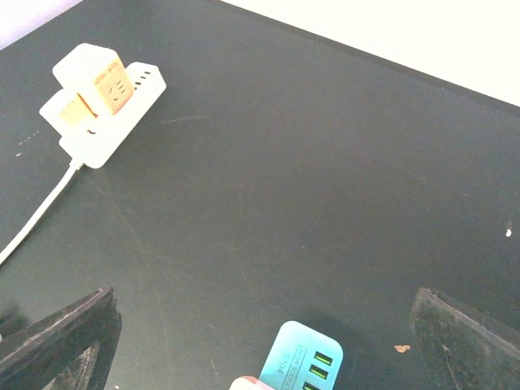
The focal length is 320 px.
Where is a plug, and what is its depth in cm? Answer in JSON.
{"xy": [304, 359], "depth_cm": 23.5}
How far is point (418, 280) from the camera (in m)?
0.285
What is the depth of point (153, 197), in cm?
36.1
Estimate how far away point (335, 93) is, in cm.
41.2
